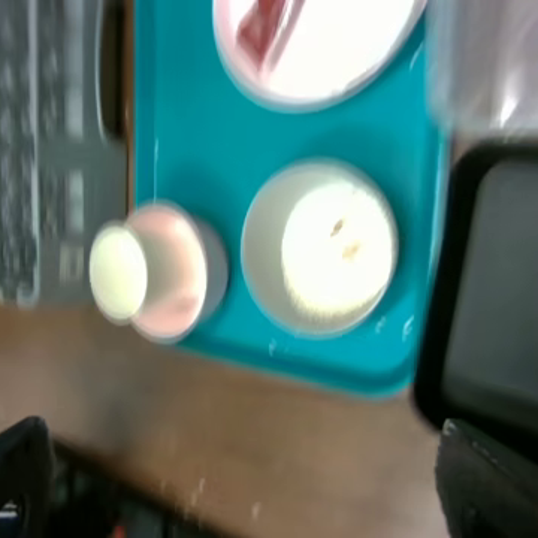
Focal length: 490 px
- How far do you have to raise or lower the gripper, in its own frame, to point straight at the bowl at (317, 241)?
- 2.7 inches down
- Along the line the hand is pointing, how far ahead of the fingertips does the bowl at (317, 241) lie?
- 11.2 inches
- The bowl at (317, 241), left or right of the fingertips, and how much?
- 2.3 inches to the right
